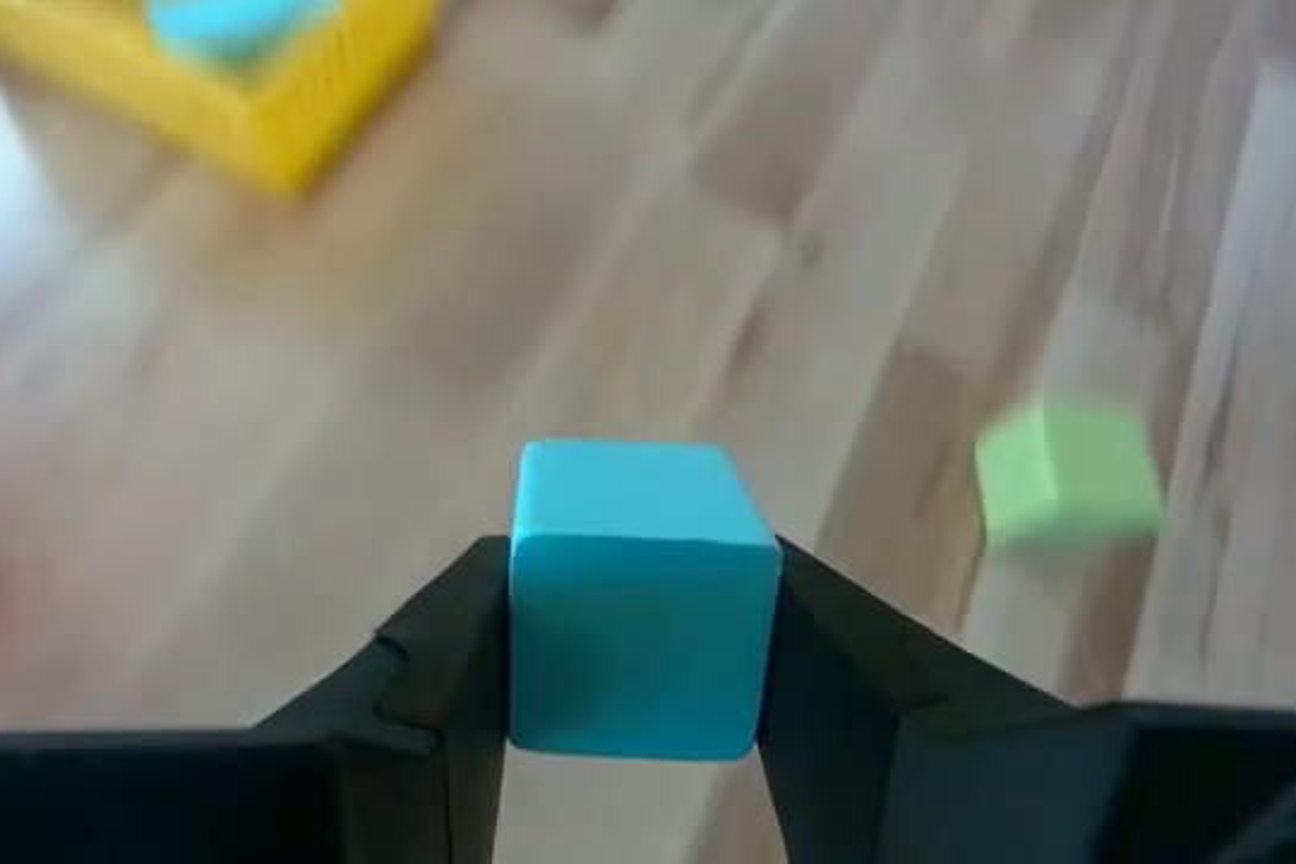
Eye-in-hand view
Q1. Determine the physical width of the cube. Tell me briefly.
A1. The cube is approximately 29 mm in width.

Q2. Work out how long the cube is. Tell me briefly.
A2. The overall length of the cube works out to 42 mm.

